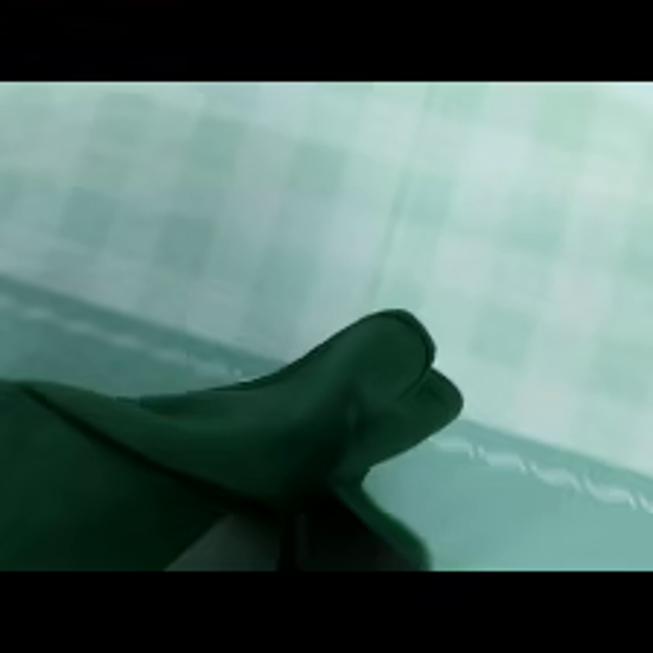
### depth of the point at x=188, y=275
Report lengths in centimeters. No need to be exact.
Approximately 50 centimeters.

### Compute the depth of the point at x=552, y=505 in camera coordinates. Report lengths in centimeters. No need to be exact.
Estimated at 44 centimeters.

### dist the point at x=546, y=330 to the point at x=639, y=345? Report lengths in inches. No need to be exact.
~2 inches

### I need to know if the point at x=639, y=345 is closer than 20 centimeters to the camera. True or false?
false

